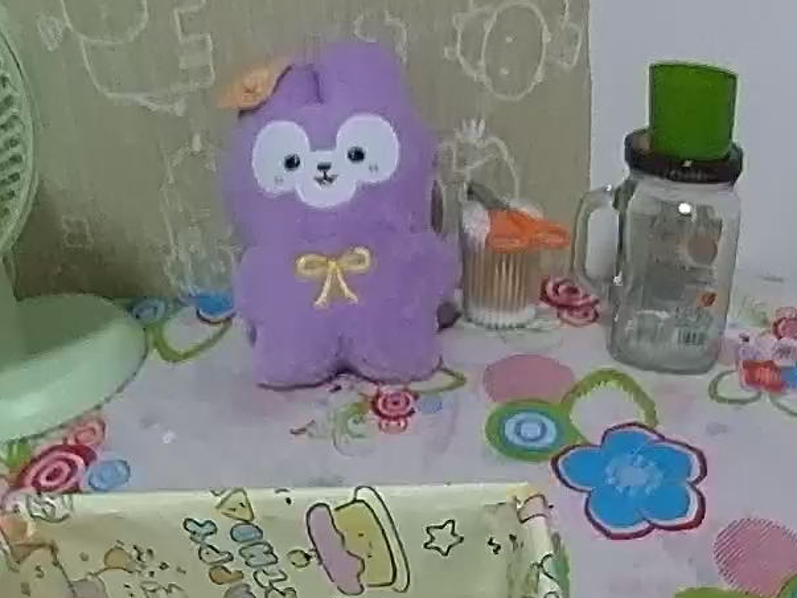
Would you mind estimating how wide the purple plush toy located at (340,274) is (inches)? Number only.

5

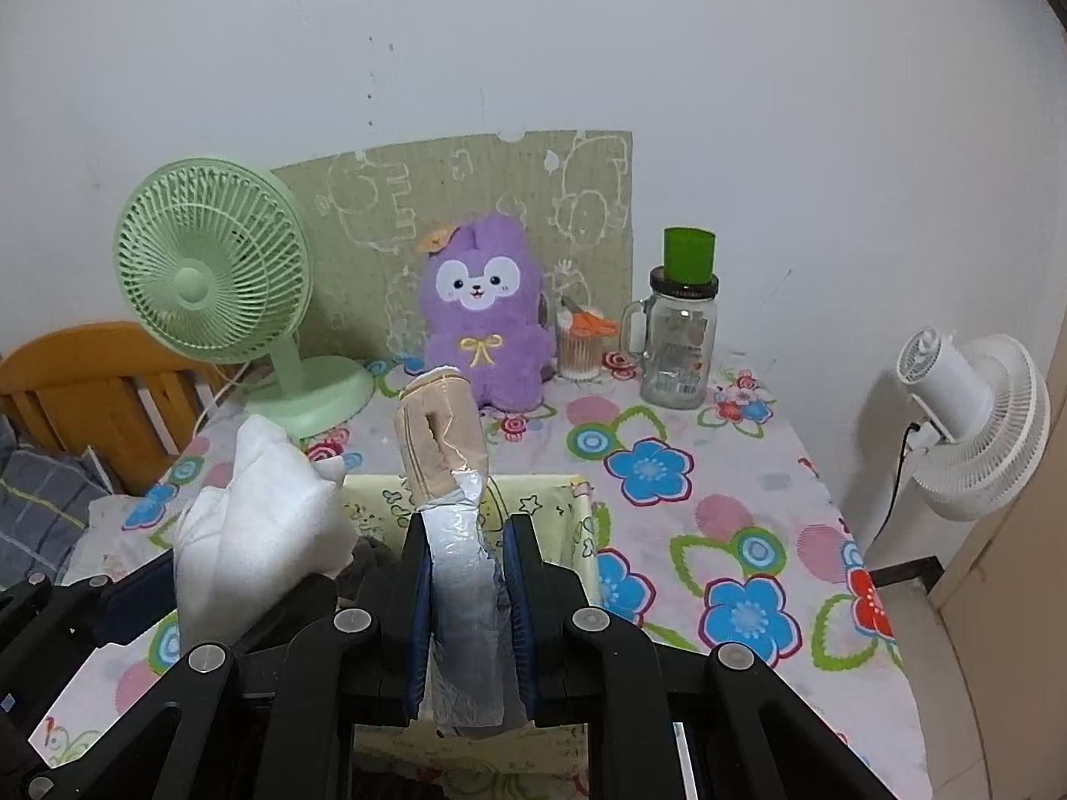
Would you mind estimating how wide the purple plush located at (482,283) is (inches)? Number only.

5

